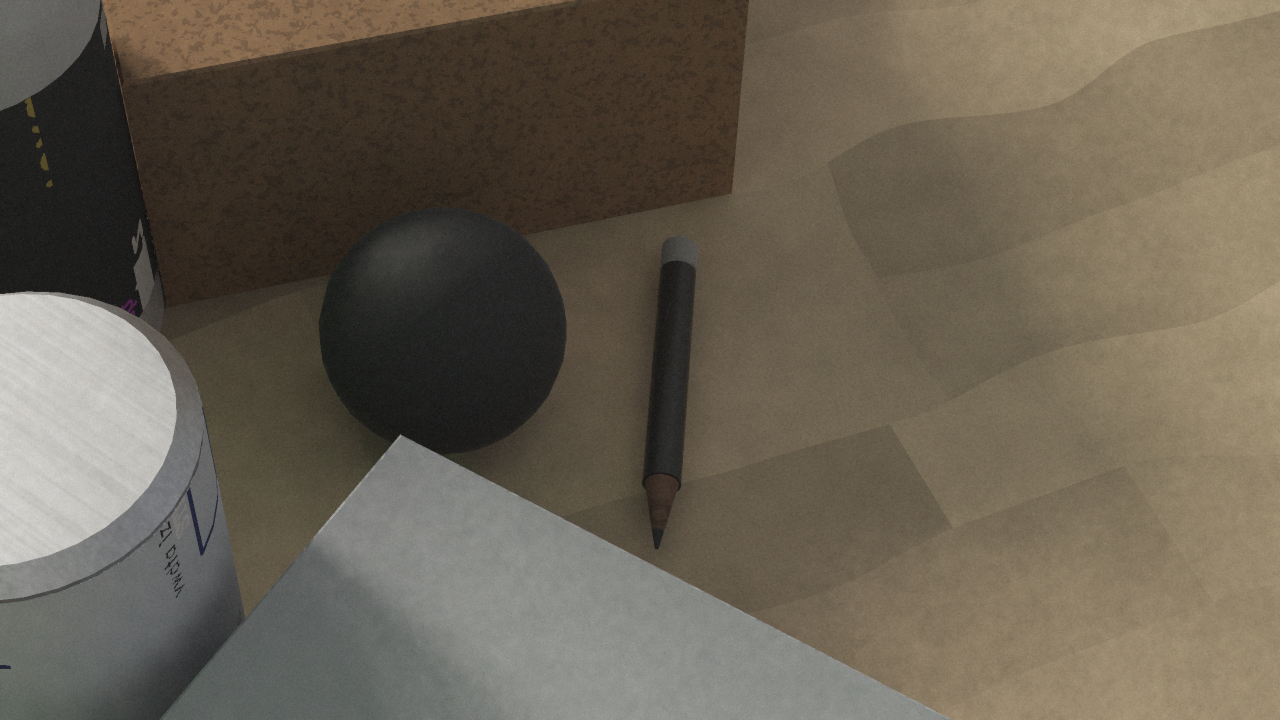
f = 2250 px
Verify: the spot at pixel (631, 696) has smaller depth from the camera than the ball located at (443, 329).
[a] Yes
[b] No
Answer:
a
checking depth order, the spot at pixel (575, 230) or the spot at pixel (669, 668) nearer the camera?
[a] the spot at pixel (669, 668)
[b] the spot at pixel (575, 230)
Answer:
a
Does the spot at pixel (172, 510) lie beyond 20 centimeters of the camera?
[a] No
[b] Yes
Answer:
b
